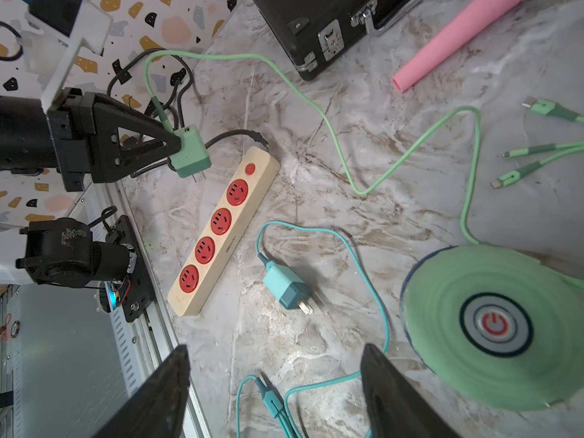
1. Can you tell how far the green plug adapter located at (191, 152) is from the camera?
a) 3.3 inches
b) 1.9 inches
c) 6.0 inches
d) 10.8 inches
d) 10.8 inches
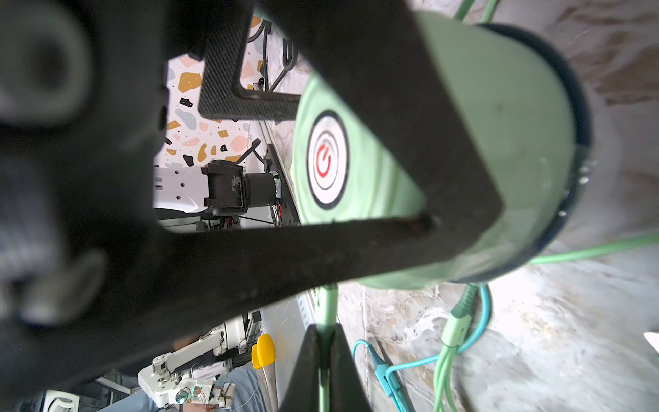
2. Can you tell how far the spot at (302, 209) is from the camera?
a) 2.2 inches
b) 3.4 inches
b) 3.4 inches
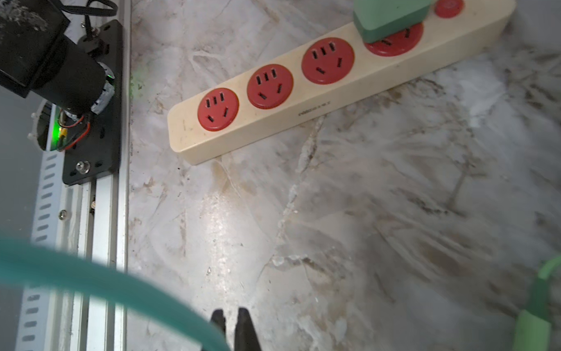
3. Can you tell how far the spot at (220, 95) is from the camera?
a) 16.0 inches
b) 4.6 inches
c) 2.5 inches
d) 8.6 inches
d) 8.6 inches
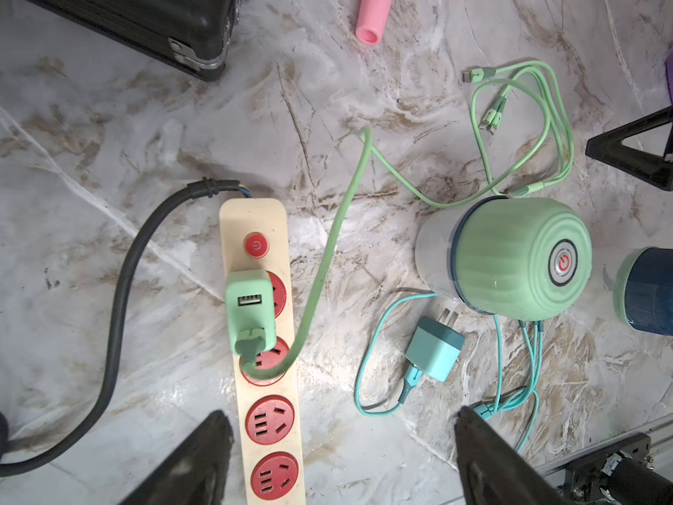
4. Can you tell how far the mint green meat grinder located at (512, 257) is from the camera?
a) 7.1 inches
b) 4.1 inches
a) 7.1 inches
